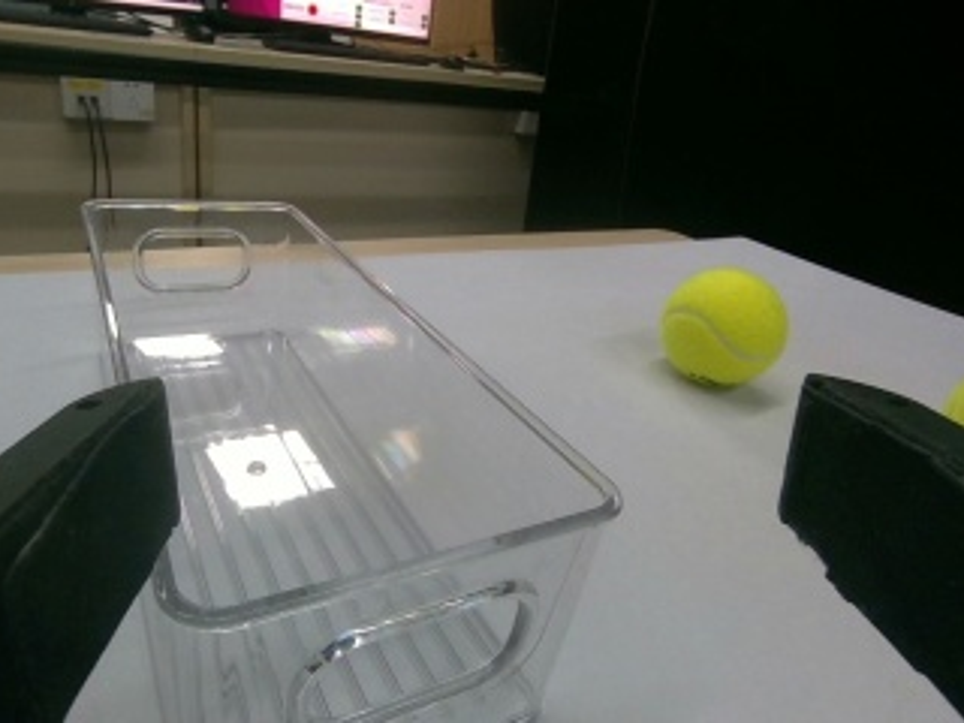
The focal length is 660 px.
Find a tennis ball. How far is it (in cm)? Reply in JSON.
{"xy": [724, 320], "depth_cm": 34.3}
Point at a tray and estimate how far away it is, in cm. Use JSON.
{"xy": [447, 474], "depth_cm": 22.4}
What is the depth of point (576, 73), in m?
1.510
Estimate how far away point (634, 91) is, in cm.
141.2
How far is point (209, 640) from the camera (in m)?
0.113
